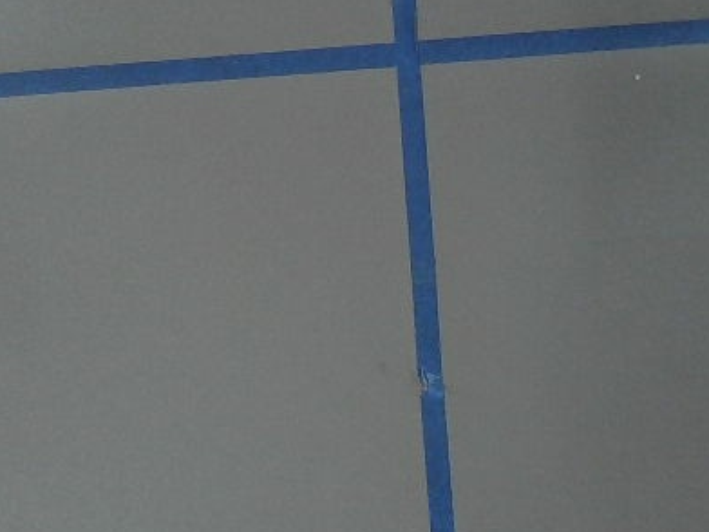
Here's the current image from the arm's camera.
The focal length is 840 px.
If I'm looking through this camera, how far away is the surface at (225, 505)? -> 0.336 metres.
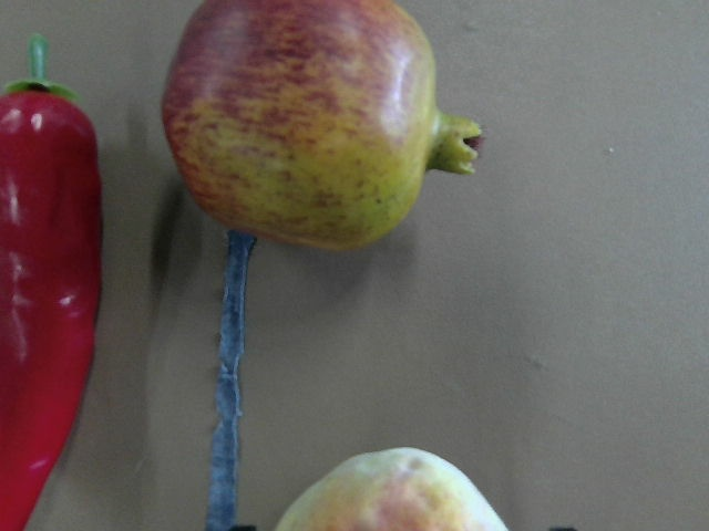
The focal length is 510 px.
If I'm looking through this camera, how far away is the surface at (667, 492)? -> 0.178 metres.
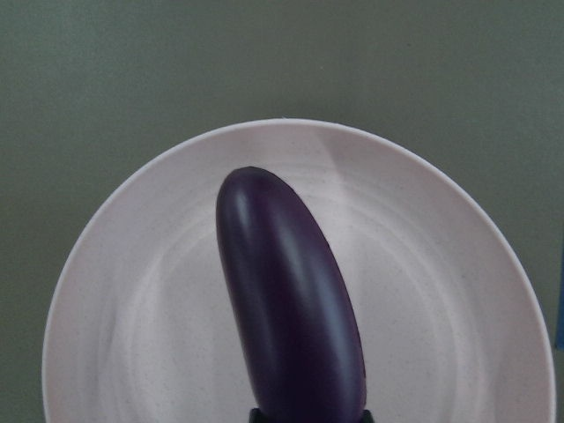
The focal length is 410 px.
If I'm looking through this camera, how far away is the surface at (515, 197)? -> 0.208 metres.
